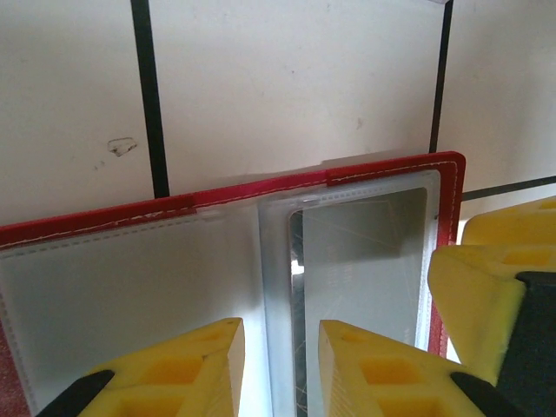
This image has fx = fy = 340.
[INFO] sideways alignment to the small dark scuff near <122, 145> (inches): left: 1.5
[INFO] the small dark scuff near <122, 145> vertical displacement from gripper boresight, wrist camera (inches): up: 1.9
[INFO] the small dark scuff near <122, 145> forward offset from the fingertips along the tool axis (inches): 0.5
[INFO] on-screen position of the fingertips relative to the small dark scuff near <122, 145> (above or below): below
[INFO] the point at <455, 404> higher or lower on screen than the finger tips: lower
